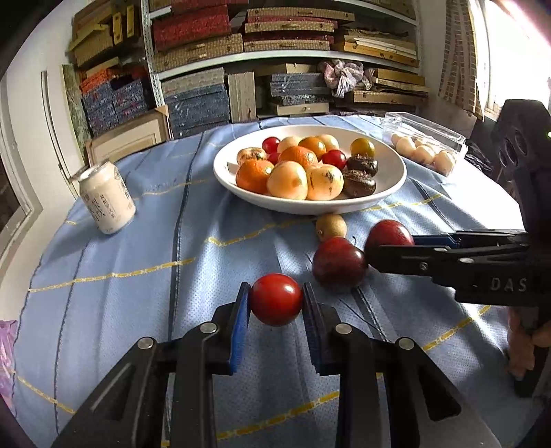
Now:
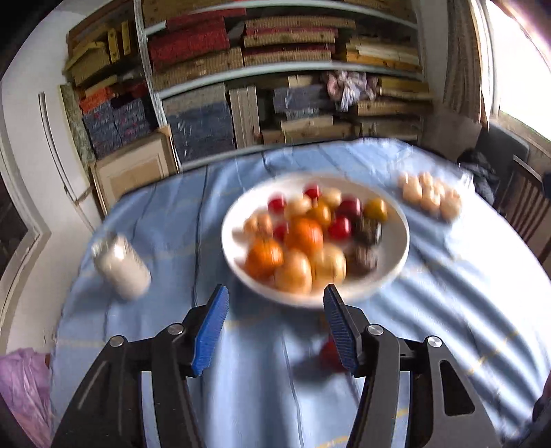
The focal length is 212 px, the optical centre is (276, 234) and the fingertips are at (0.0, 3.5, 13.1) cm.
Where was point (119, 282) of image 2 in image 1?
[102, 208]
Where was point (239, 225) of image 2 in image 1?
[233, 160]
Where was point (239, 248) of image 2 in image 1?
[231, 175]
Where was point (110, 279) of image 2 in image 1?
[93, 204]
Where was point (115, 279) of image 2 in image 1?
[98, 203]
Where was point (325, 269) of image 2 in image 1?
[321, 175]
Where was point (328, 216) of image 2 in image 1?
[322, 147]
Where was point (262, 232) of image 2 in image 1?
[255, 157]
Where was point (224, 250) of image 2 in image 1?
[215, 173]
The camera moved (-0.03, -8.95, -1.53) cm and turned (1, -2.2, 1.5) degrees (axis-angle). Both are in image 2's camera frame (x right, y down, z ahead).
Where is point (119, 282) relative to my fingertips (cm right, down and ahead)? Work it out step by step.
Same point in image 1: (102, 208)
Lens distortion: too large to triangulate
Estimated depth ~ 22.7 cm
Right of the camera ~ -21.5 cm
Down from the camera ~ 6.6 cm
From the fingertips = (right, down, depth) - fingertips = (-21.5, 6.6, 22.7) - (0.0, 3.5, 13.1) = (-21.5, 3.1, 9.6) cm
Between the fingers? no
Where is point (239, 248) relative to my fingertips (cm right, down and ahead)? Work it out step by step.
Same point in image 1: (231, 175)
Lens distortion: small
Without the rotation = (231, 175) rotated by (-1, 2.2, -1.5) degrees = (238, 180)
Parallax in y = 180 - 248 = -68 px
Pixels from centre = 180 - 234 = -54 px
Depth = (focal length * move down - pixels from centre * move ahead) / parallax = (212 * (-8.95) - (-54) * (-1.53)) / (-68) = (-1897.4 - 82.62) / (-68) = -1980.02 / (-68) = 29.1 cm
Right of the camera = (x - centre x) * depth / focal length = (239 - 276) * 29.1 / 212 = -5.1 cm
Down from the camera = (y - centre y) * depth / focal length = (248 - 234) * 29.1 / 212 = 1.9 cm
From the fingertips = (right, down, depth) - fingertips = (-5.1, 1.9, 29.1) - (0.0, 3.5, 13.1) = (-5.1, -1.6, 16.0) cm
Between the fingers? no
